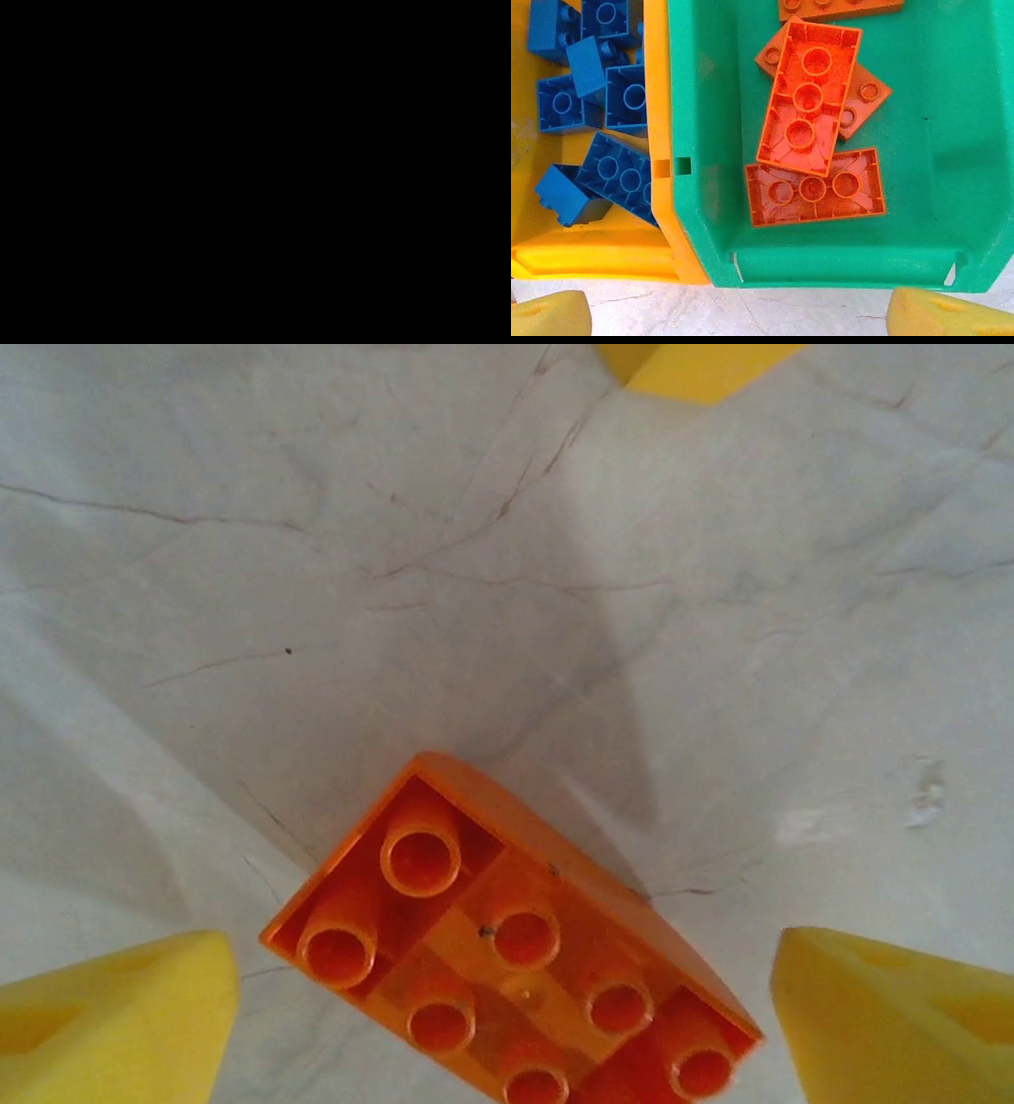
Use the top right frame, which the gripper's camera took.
[request] From the wrist cam's point of view, where is the green container at column 982, row 130 relative to the gripper's aim, horizontally and vertically? No need to be exact.
[reply] 9 centimeters to the right / 3 centimeters up
[request] Suppose you drive the end effector forward by 7.6 centimeters. Would you still come up short of the green container at column 982, row 130?
[reply] no
